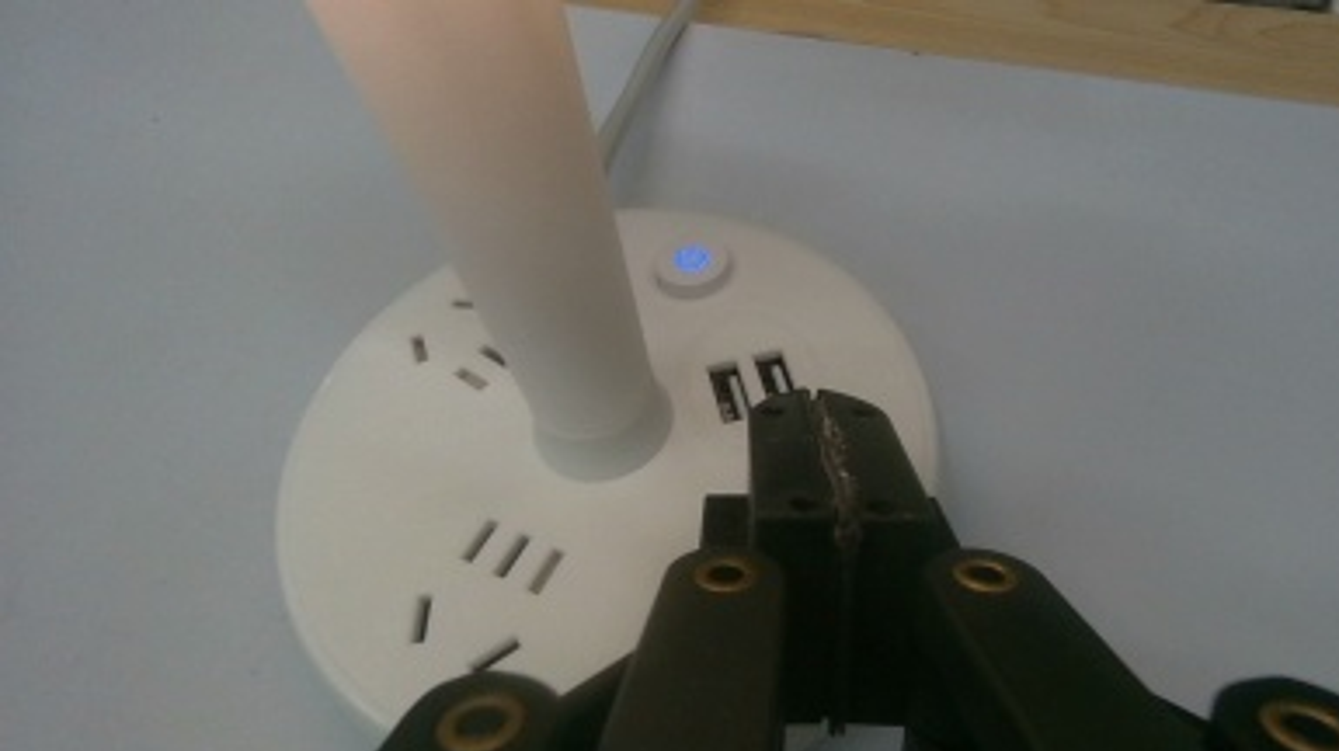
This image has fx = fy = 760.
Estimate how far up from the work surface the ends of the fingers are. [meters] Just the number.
0.041

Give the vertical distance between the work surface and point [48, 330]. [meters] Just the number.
0.000

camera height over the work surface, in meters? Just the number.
0.137

